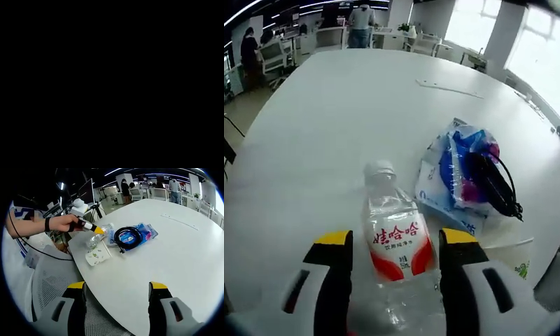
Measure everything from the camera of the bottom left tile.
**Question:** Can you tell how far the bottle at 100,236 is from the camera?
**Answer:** About 33.7 cm.

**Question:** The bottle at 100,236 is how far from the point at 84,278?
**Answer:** About 19.7 cm.

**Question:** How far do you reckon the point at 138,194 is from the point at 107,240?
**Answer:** About 284.2 cm.

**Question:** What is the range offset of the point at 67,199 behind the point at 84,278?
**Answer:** About 276.8 cm.

